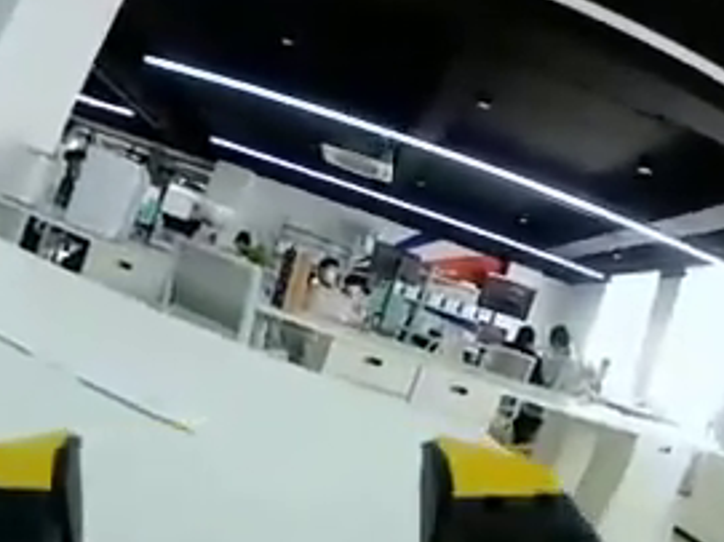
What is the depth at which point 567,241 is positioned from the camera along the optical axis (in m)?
5.090

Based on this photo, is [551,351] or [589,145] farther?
[551,351]

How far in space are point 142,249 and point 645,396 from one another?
4675 mm

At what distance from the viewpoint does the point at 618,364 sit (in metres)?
5.074

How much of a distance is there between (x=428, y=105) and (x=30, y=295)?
407.9 cm

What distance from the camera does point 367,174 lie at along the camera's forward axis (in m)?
4.896

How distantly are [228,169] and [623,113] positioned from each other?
3.386 meters

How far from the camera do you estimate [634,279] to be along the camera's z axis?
515.2 centimetres

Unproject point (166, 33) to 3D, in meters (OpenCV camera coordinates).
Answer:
(-1.656, -2.067, 4.366)

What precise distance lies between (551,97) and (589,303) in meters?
2.241

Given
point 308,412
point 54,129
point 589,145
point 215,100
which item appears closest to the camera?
point 308,412

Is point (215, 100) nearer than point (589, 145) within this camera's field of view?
No

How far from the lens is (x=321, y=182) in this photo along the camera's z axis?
194.87 inches

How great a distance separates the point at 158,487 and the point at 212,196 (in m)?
4.807

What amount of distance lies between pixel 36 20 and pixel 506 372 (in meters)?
4.348

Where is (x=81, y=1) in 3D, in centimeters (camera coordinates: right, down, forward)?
(-178.0, -174.6, 301.2)

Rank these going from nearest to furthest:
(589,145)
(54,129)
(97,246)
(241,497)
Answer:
(241,497) < (97,246) < (54,129) < (589,145)

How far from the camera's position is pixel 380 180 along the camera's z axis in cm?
492.7

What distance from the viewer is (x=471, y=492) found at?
0.322ft

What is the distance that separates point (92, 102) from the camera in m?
4.601

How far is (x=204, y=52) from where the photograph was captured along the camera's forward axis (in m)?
4.563

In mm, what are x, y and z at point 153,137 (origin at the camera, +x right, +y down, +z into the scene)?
(-1887, -1211, 4778)

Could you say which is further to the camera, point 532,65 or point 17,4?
point 532,65
